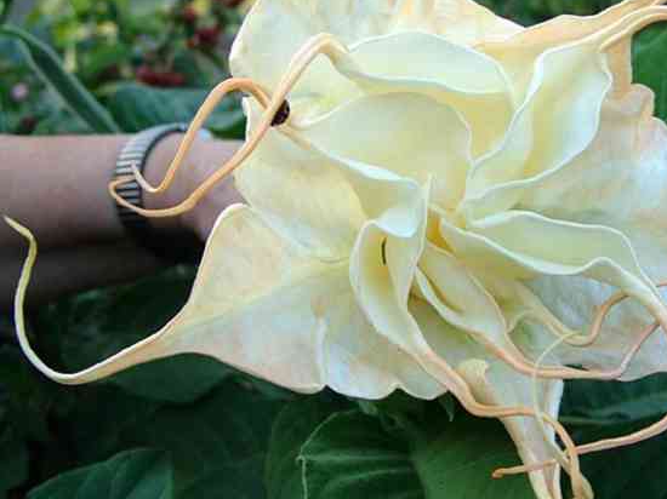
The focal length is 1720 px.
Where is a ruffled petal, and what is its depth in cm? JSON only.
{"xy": [273, 321], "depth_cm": 67.0}
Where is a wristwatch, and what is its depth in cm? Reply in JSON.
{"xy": [137, 198], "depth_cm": 92.7}
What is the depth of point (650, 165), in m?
0.703
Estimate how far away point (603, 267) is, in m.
0.664
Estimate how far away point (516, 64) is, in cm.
69.1
